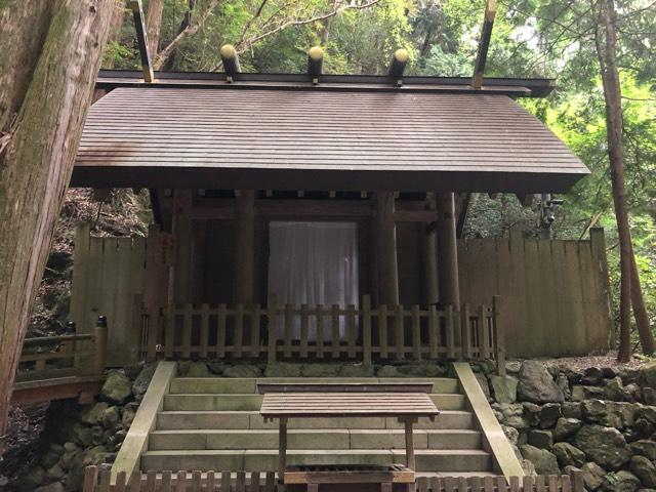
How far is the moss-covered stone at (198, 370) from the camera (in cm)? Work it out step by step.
Opposite edges: (186, 374), (212, 374)
Actual size ≈ 33.6 cm
Size in pixels = 212 − 186 = 26 px
Focal length ≈ 500 px
Depth = focal length × actual size ÷ size in pixels = 500 × 33.6 ÷ 26 = 646.2 cm
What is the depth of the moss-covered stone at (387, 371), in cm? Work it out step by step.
Opposite edges: (376, 373), (398, 373)
Actual size ≈ 29.6 cm
Size in pixels = 398 − 376 = 22 px
Depth = focal length × actual size ÷ size in pixels = 500 × 29.6 ÷ 22 = 672.7 cm
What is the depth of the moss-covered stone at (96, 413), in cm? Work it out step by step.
Opposite edges: (81, 421), (108, 404)
Actual size ≈ 39.8 cm
Size in pixels = √((108 − 81)² + (421 − 404)²) = 32 px
Depth = focal length × actual size ÷ size in pixels = 500 × 39.8 ÷ 32 = 621.9 cm
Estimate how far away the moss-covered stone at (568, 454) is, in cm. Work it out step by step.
Opposite edges: (554, 454), (585, 454)
Actual size ≈ 36.0 cm
Size in pixels = 585 − 554 = 31 px
Depth = focal length × actual size ÷ size in pixels = 500 × 36.0 ÷ 31 = 580.6 cm
